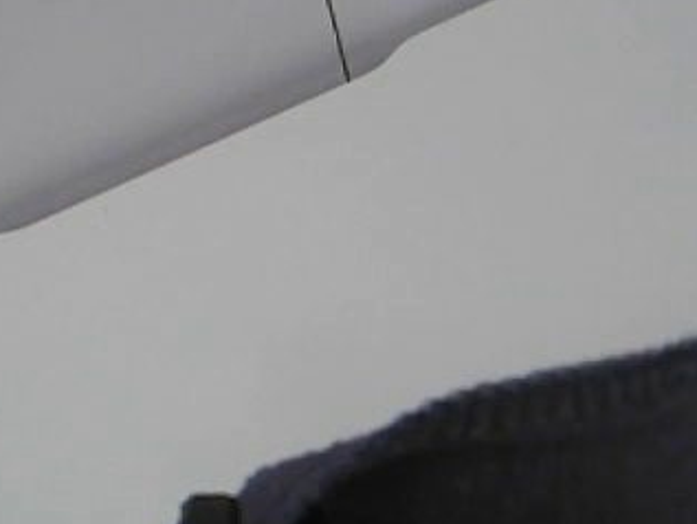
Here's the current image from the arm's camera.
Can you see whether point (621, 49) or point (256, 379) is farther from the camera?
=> Point (621, 49).
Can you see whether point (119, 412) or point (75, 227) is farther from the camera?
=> Point (75, 227).
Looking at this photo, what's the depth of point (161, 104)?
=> About 875 mm.
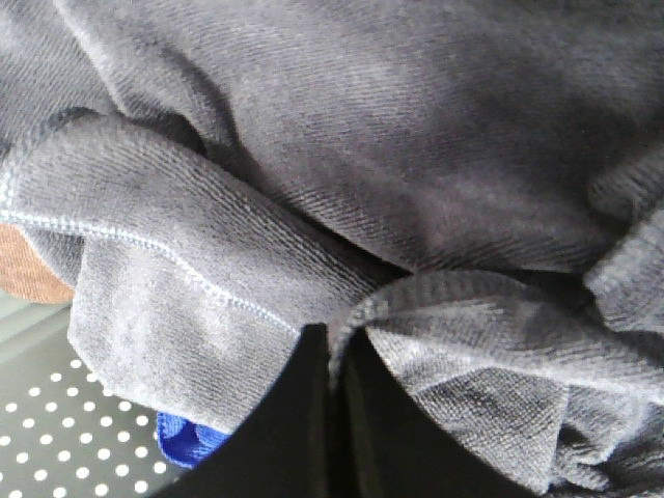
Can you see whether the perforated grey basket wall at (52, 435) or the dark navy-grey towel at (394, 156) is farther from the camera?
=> The perforated grey basket wall.
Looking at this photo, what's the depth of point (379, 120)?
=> About 147 mm.
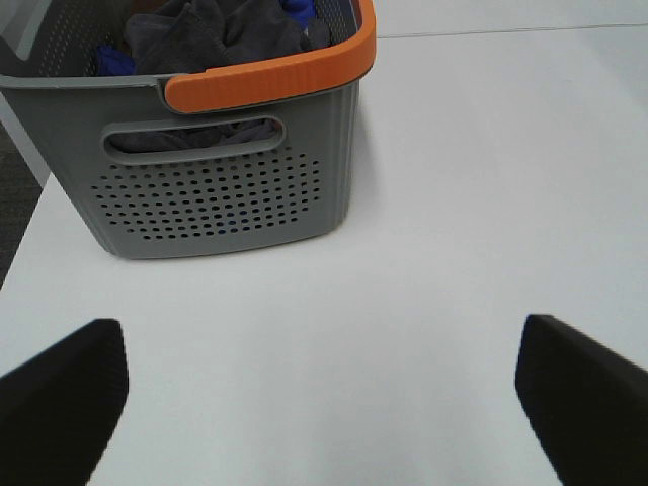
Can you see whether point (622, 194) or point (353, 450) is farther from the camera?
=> Point (622, 194).
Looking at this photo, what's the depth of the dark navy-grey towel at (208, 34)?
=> About 466 mm.
